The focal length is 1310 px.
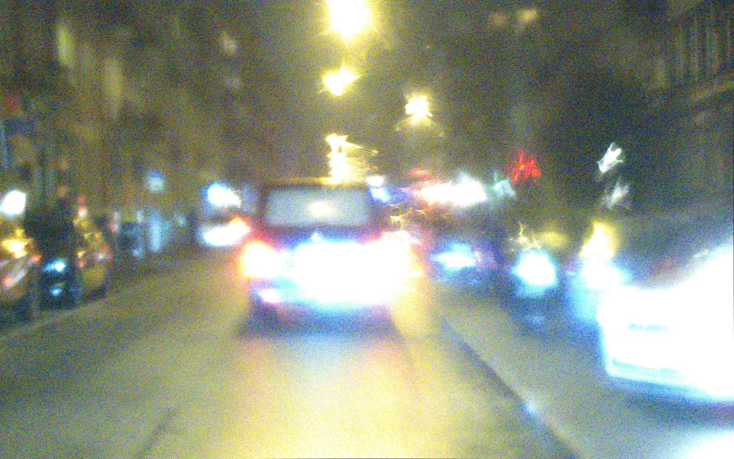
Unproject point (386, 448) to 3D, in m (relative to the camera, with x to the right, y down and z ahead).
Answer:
(0.14, 1.45, 8.57)

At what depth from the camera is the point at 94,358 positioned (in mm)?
13716

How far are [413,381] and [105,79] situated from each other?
112 feet

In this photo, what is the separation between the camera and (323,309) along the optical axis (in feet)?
55.1

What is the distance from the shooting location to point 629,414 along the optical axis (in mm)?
9629

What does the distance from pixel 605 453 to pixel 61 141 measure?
3074 centimetres

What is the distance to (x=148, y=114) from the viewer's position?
52.5m

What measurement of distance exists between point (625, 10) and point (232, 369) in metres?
46.6

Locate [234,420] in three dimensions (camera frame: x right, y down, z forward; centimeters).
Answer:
(-96, 144, 972)

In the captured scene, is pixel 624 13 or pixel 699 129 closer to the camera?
pixel 699 129

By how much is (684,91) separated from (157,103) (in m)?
22.3

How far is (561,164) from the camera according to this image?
46.6 meters

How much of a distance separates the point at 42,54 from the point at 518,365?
83.3 ft

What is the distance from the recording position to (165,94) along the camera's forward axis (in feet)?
192

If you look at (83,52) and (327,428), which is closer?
(327,428)

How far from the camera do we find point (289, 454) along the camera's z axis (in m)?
8.39

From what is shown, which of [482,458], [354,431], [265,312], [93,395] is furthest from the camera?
[265,312]

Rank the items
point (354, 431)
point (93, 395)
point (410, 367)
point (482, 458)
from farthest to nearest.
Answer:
point (410, 367) → point (93, 395) → point (354, 431) → point (482, 458)

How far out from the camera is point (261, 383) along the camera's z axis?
39.1 feet

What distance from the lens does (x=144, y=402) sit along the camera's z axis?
1077cm

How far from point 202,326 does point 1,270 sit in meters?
3.06

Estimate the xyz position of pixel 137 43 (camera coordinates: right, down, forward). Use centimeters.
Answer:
(-836, -662, 4810)

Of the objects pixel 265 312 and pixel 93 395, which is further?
pixel 265 312
